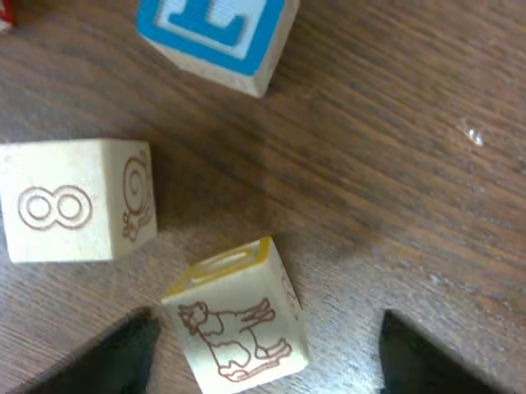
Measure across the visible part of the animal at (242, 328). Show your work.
Real size ≈ 1.9 cm
Endpoints: (208, 345), (274, 314)
Size in pixels = √((274 − 208)² + (345 − 314)²) = 73 px
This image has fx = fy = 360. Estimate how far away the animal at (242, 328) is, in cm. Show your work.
Depth = focal length × real size ÷ size in pixels = 360 × 1.9 ÷ 73 = 9.4 cm
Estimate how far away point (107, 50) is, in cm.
11.3
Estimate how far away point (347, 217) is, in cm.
11.4
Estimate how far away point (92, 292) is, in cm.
12.3
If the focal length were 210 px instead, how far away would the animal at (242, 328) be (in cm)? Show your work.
Depth = focal length × real size ÷ size in pixels = 210 × 1.9 ÷ 73 = 5.5 cm
